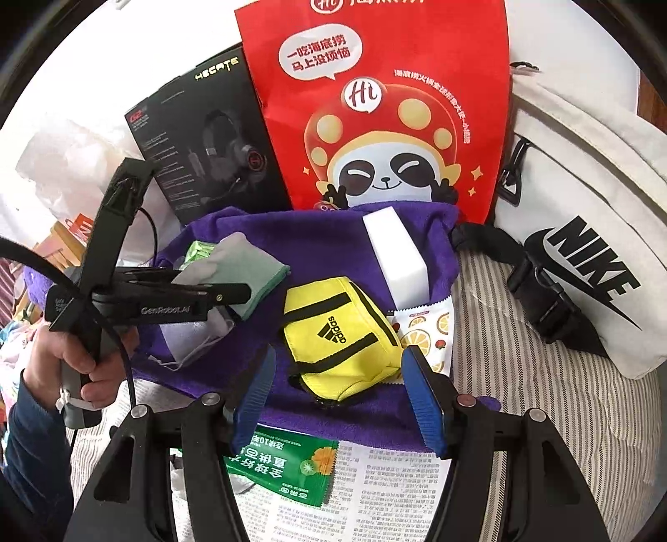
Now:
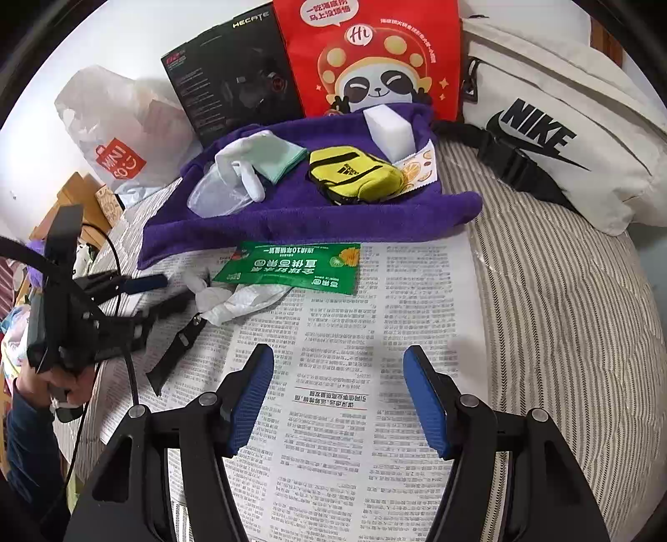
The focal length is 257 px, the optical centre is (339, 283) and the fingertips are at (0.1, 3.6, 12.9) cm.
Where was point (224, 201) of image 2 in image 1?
[190, 330]
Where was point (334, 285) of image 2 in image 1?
[302, 496]
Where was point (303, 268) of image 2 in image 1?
[271, 466]
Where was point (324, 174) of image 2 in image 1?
[300, 340]
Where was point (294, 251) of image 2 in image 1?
[261, 442]
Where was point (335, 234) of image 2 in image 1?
[311, 426]
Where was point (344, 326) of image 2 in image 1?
[312, 530]
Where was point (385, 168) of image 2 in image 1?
[382, 345]
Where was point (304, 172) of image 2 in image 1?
[279, 318]
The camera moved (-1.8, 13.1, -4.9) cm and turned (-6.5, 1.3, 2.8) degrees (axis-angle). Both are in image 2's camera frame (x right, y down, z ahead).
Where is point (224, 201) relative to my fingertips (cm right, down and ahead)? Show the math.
Same point in image 1: (190, 330)
Lens distortion: too large to triangulate
Estimated depth ≈ 28.3 cm
Right of the camera ≈ -14.2 cm
Down from the camera ≈ -10.2 cm
Offset = (right, down, depth) − fingertips = (-14.2, -10.2, 28.3) − (0.1, 3.6, 12.9) = (-14.3, -13.8, 15.4) cm
Is that point where the fingertips would close? no
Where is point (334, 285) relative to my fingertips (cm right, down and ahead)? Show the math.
Same point in image 1: (302, 496)
Lens distortion: too large to triangulate
Estimated depth ≈ 19.6 cm
Right of the camera = (x − centre x) × depth ÷ focal length = (334 − 339) × 19.6 ÷ 257 = -0.4 cm
Down from the camera = (y − centre y) × depth ÷ focal length = (285 − 283) × 19.6 ÷ 257 = 0.2 cm
Offset = (right, down, depth) − fingertips = (-0.4, 0.2, 19.6) − (0.1, 3.6, 12.9) = (-0.5, -3.4, 6.7) cm
Is that point where the fingertips would close? no
